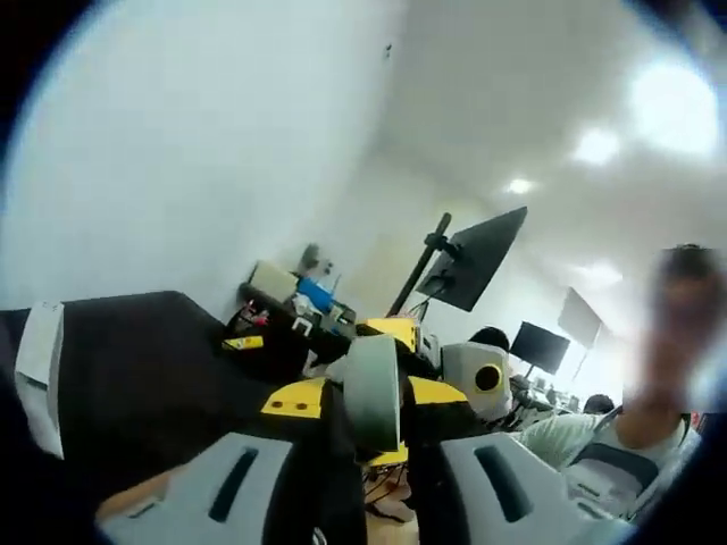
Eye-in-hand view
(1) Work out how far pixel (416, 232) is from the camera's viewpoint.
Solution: That's 2.285 m.
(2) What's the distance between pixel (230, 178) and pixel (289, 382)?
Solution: That's roughly 0.628 m.
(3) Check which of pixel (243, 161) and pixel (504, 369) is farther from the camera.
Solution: Pixel (243, 161), I'd say.
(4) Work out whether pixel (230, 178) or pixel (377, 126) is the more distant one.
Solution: Pixel (377, 126).
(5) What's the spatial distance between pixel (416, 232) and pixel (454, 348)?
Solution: I get 2.166 m.
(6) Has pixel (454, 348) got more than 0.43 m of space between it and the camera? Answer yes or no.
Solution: no
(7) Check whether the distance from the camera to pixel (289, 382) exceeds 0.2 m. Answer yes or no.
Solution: yes
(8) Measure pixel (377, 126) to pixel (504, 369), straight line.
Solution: Around 2.237 m.
